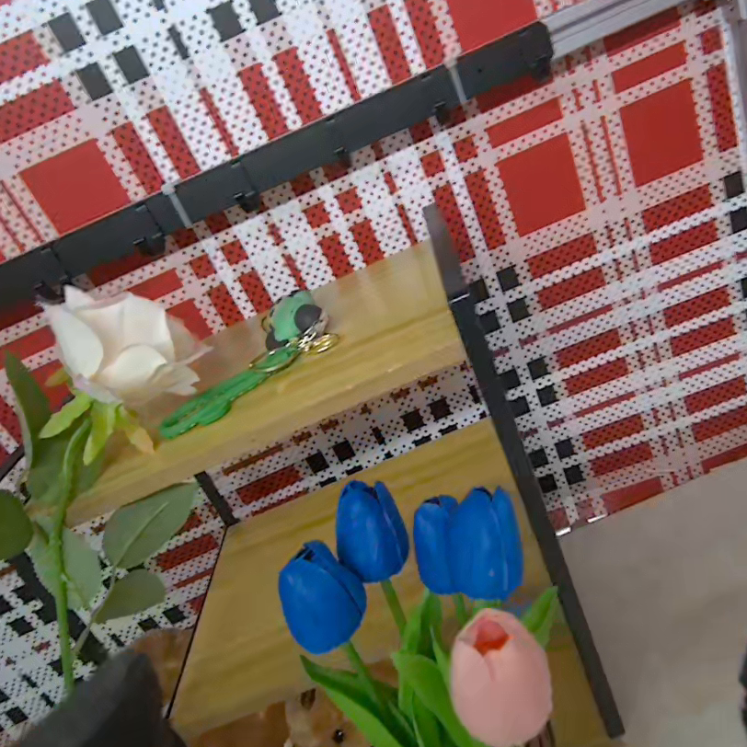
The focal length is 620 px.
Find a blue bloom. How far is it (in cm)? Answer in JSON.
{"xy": [324, 601], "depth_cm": 26.9}
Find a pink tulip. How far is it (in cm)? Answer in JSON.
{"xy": [501, 685], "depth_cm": 19.7}
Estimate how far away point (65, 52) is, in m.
0.47
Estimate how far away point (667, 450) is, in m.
0.69
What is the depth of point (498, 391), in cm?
34.4
